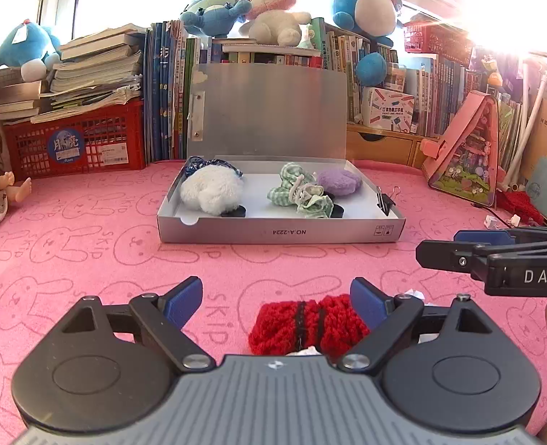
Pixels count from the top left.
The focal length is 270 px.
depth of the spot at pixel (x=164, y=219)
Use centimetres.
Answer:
around 27.6cm
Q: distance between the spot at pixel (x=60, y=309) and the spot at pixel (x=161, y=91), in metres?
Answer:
around 0.425m
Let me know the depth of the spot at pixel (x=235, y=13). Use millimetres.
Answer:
around 432mm
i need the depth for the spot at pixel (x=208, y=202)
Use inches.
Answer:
around 13.1in
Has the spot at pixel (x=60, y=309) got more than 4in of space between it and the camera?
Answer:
yes
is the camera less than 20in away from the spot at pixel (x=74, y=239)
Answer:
yes
